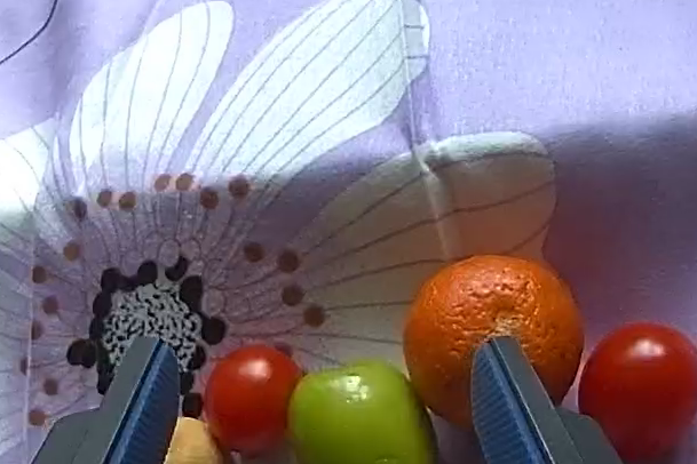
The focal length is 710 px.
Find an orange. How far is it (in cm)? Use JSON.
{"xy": [477, 297], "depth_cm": 15.0}
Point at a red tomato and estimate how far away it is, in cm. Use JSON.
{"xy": [643, 375], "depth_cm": 13.7}
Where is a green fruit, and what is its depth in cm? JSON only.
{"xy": [363, 442], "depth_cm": 15.0}
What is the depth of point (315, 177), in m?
0.187
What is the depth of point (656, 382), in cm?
13.6
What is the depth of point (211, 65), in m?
0.233
